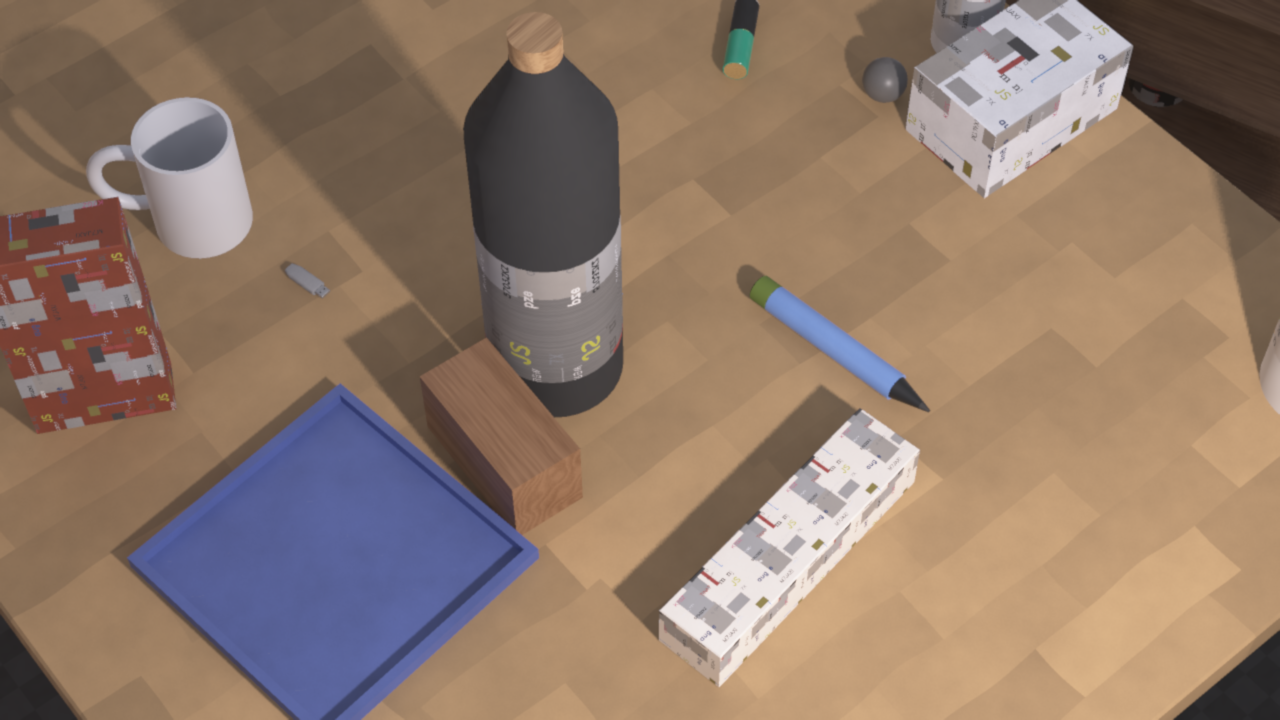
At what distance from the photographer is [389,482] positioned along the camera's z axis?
4.569 feet

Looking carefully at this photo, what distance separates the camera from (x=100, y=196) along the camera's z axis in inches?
58.46

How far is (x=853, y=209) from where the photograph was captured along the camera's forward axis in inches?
59.76

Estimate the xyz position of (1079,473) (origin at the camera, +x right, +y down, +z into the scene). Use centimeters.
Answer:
(27.7, 7.1, 139.7)

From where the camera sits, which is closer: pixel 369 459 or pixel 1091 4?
pixel 369 459

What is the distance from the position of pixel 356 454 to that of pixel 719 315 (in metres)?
0.257

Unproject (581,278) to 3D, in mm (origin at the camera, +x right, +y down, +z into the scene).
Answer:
(-35, -48, 1309)

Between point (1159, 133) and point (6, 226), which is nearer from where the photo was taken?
point (6, 226)

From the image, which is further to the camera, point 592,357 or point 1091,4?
point 1091,4

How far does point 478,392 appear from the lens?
1365 mm

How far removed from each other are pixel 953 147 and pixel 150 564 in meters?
0.603

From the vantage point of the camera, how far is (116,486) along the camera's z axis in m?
1.396

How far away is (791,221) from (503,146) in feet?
1.111

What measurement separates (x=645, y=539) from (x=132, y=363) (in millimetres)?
337

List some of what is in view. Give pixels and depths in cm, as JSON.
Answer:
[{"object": "box", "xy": [1016, 89], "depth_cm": 149.1}]

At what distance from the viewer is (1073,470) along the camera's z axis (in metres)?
1.398

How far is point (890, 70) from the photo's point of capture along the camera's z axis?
1.548 m

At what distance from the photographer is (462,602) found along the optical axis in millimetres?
1344
